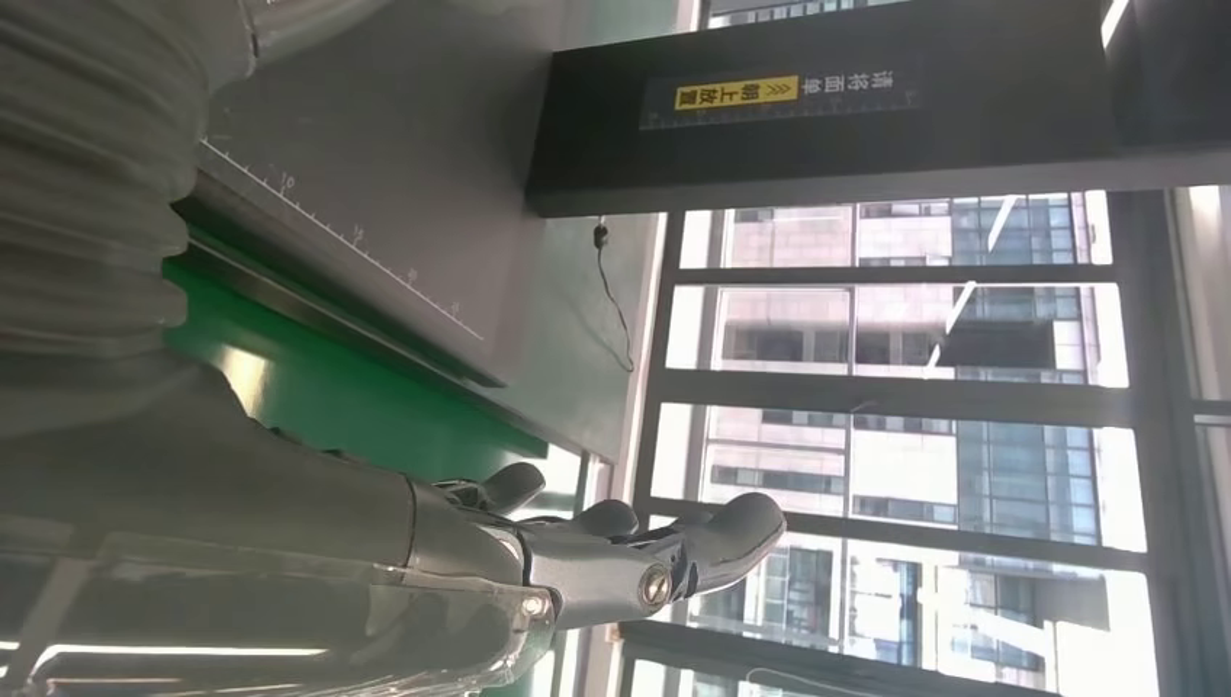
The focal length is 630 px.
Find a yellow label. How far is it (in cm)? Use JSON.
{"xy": [784, 95], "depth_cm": 45.1}
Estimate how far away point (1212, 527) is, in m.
2.241
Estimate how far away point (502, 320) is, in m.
0.478
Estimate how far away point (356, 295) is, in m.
0.344
